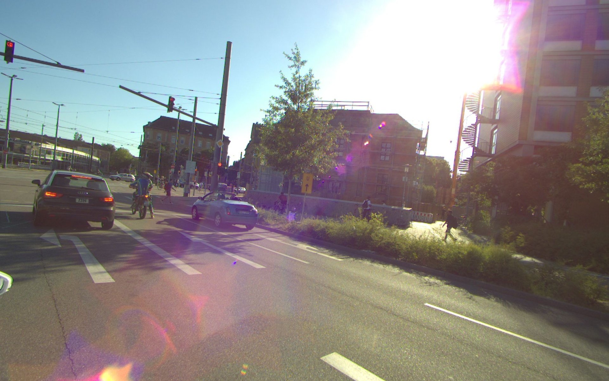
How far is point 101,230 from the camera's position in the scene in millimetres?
8605

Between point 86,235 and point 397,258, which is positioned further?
point 397,258

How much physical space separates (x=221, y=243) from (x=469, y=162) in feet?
111

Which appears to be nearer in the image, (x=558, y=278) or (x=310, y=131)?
(x=558, y=278)

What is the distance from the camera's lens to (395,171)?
40824 millimetres

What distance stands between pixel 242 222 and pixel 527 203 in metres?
20.9

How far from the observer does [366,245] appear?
1079cm

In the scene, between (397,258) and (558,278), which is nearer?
(558,278)

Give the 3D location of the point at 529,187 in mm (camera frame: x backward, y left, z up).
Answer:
(-21787, -15548, 780)

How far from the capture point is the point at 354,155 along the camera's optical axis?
1648 inches

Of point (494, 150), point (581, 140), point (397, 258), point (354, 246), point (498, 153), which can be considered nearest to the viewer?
point (581, 140)

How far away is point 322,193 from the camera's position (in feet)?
131

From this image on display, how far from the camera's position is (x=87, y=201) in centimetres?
805

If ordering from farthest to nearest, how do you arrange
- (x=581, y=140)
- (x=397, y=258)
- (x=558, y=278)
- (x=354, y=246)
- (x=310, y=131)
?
(x=310, y=131)
(x=354, y=246)
(x=397, y=258)
(x=558, y=278)
(x=581, y=140)

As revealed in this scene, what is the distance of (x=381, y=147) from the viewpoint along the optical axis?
41596mm

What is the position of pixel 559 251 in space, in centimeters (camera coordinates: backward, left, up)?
(-1262, -1021, -205)

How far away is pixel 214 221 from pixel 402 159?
107ft

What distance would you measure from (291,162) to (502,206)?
25.4 metres

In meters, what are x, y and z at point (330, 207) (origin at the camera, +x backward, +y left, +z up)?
(-24.98, -2.00, -0.68)

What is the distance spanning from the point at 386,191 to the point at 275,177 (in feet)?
49.4

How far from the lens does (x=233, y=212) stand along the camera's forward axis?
12.4 metres

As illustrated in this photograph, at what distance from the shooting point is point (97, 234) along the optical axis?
25.7 feet

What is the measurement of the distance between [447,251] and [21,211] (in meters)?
13.1
